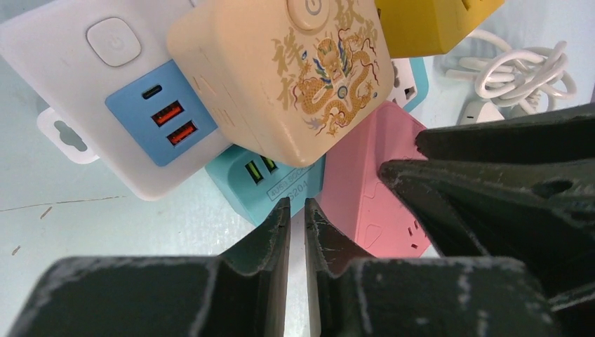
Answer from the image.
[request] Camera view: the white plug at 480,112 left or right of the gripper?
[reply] right
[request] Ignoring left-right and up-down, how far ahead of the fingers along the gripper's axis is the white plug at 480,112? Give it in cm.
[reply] 15.1
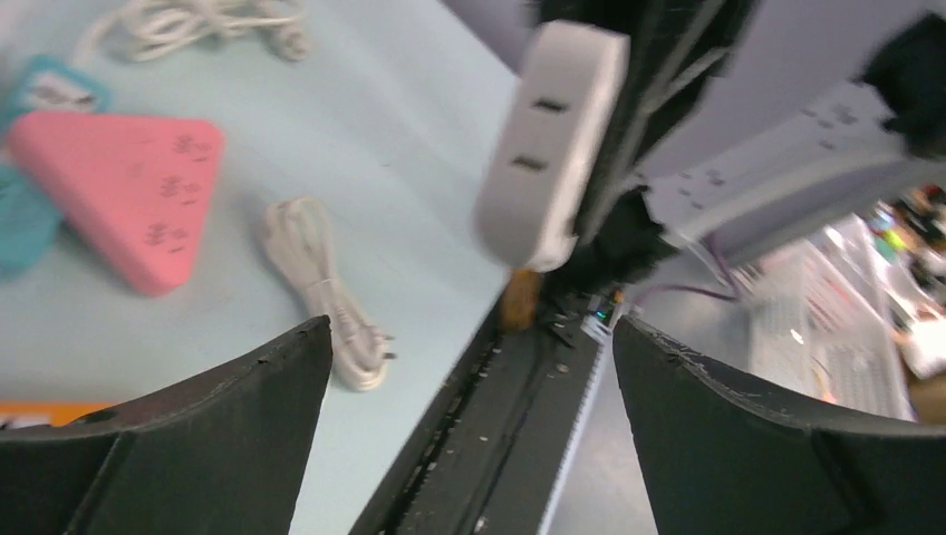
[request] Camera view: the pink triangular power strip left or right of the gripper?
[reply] left
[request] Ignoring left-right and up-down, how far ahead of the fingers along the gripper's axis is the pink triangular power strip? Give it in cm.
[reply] 18.4
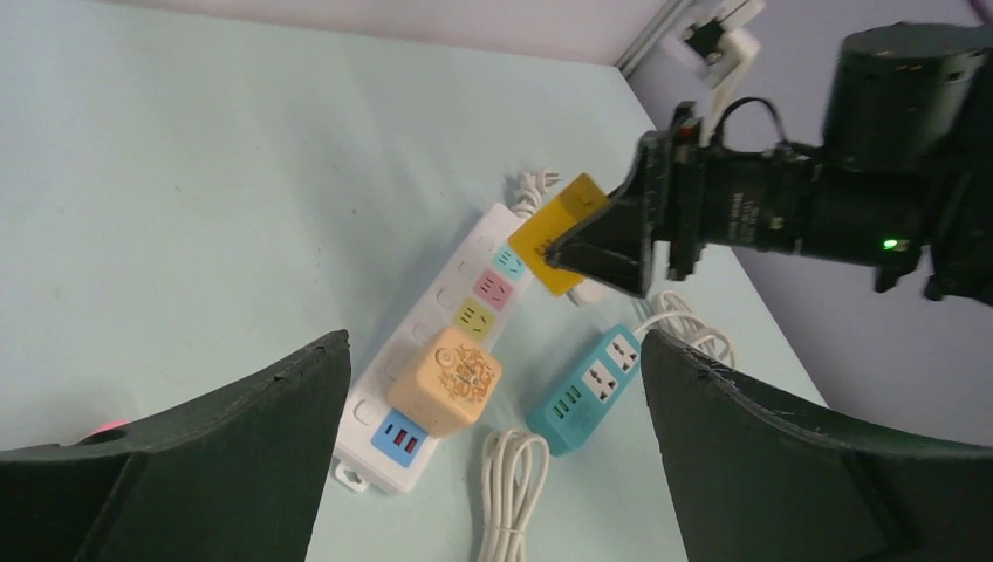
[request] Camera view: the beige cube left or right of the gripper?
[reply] left
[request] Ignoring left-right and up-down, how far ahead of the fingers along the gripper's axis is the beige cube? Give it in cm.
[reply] 8.6
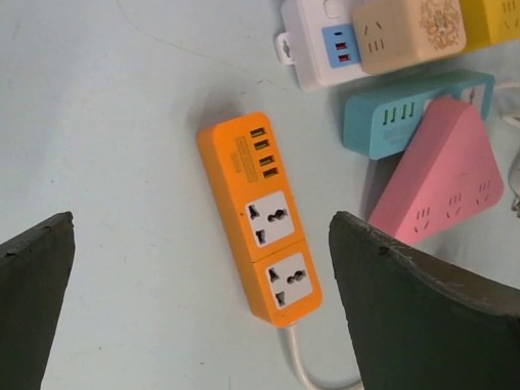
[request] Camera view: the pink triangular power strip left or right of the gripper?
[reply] right
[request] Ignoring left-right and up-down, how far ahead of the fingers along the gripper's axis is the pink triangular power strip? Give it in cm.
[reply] 15.1
